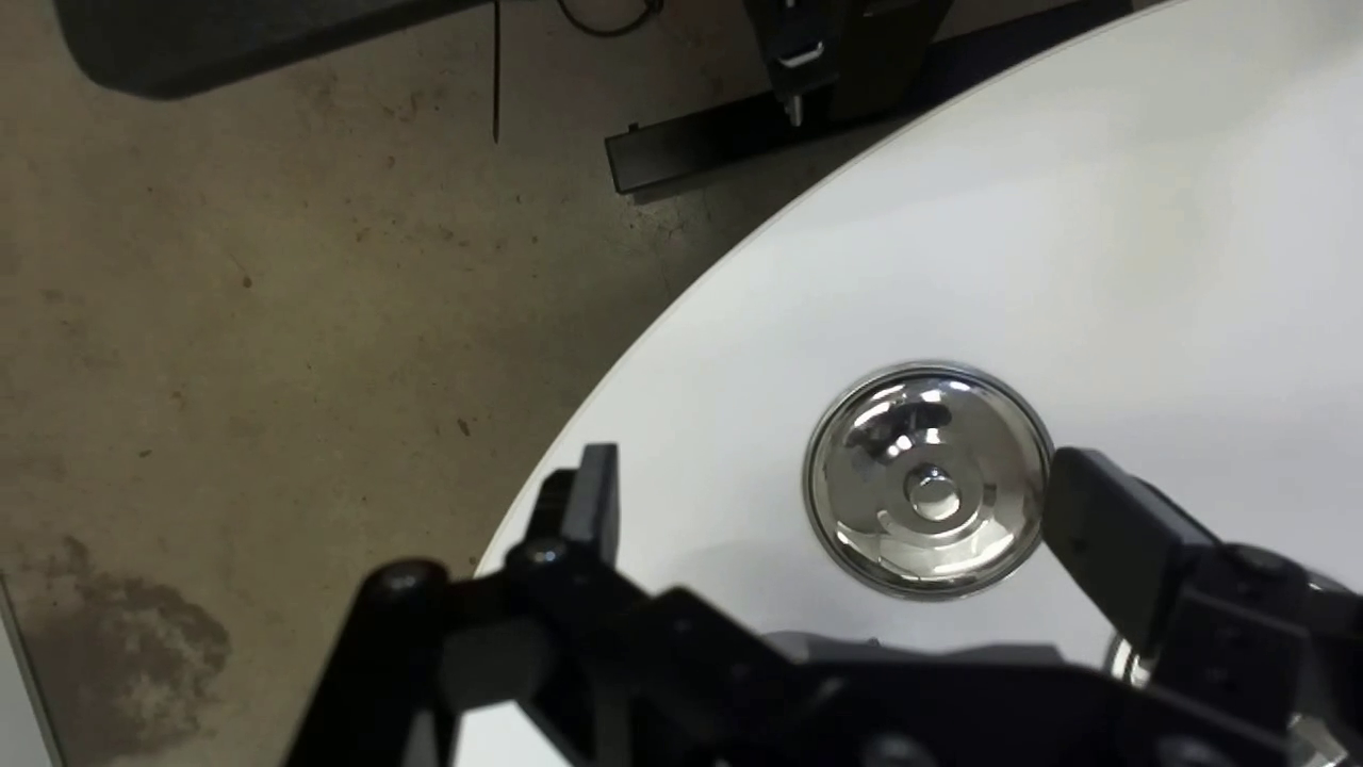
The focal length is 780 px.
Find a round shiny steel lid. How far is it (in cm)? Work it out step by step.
Position in the image: (930, 445)
Endpoints: (909, 597), (940, 363)
Span in the image = √((940 − 909)² + (597 − 363)²) = 236 px
Actual span ≈ 9.5 cm
Depth = focal length × actual span / span in the image = 780 × 9.5 / 236 = 31.4 cm
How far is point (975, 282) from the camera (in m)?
0.299
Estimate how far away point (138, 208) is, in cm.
120.1
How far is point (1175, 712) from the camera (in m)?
0.078
